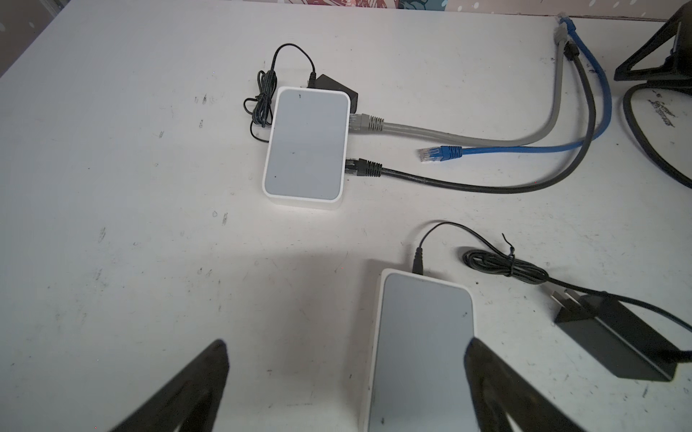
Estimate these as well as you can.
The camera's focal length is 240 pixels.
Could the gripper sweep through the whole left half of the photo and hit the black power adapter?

no

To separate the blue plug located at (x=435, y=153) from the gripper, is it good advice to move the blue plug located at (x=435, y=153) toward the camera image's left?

no

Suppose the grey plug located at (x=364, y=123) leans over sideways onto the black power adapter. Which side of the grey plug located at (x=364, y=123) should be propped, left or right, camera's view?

right

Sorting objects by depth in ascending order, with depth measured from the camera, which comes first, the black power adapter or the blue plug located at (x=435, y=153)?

the black power adapter

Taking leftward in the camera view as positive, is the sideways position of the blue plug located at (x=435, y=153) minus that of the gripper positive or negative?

negative

